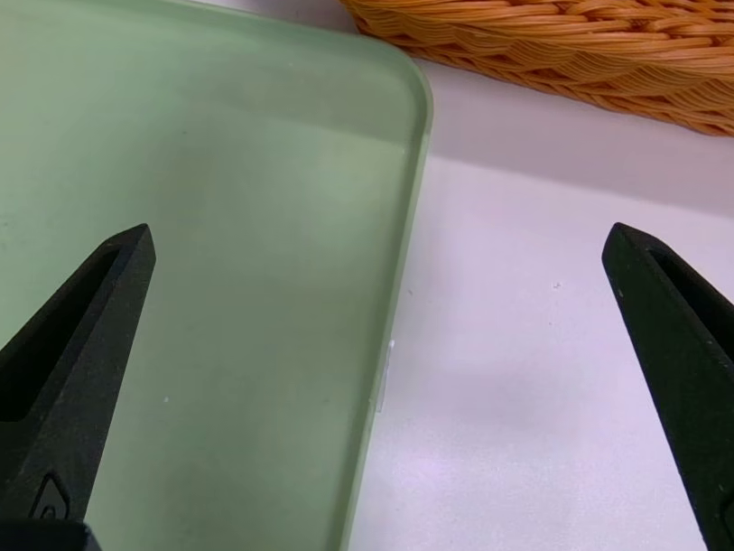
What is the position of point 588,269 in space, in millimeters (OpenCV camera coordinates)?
(95, -3, 259)

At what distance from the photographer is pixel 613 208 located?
0.267m

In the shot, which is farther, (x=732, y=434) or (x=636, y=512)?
(x=636, y=512)

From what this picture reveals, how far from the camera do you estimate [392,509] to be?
229 mm

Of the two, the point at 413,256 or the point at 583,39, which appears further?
the point at 413,256

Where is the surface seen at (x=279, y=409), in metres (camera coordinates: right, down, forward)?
(-0.035, 0.053, 0.233)

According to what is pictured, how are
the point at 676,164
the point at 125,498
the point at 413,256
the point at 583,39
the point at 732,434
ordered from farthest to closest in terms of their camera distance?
the point at 676,164
the point at 413,256
the point at 125,498
the point at 583,39
the point at 732,434

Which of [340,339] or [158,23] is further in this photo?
[158,23]

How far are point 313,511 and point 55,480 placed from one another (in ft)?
0.549

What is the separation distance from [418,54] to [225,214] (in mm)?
115

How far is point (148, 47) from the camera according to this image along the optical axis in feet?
0.867

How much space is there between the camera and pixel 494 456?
9.35 inches

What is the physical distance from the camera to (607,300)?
0.257 meters

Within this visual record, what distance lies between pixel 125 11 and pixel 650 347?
26.7cm

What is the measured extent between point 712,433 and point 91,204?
0.238 metres

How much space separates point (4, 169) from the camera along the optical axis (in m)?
0.246

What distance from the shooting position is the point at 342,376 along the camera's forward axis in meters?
0.238

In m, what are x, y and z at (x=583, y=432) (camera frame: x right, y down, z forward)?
(0.087, 0.063, 0.243)

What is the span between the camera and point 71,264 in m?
0.239

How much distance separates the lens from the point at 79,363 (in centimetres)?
8.0

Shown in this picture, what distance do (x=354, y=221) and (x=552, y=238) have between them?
0.087 meters

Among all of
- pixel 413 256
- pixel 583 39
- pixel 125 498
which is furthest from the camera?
pixel 413 256

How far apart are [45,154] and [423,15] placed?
0.174 metres
